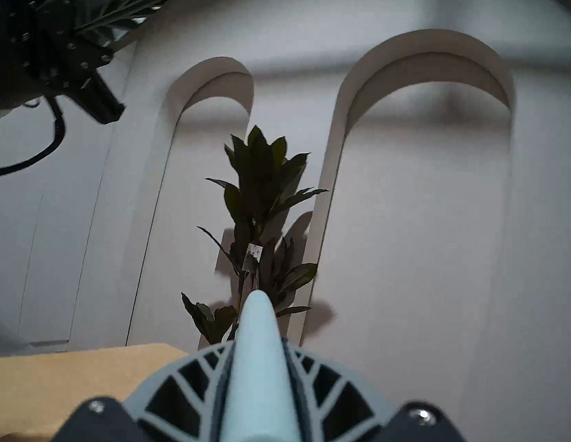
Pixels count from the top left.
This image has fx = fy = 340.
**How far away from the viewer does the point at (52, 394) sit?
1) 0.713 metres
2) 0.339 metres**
2)

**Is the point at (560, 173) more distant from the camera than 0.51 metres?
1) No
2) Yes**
2)

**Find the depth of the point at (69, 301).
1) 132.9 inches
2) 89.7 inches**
2)

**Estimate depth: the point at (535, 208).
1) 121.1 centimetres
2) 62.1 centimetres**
1)

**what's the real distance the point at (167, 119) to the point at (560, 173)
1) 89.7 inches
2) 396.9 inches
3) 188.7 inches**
1)

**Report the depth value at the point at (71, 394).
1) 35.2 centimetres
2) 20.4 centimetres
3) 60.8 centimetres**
1)

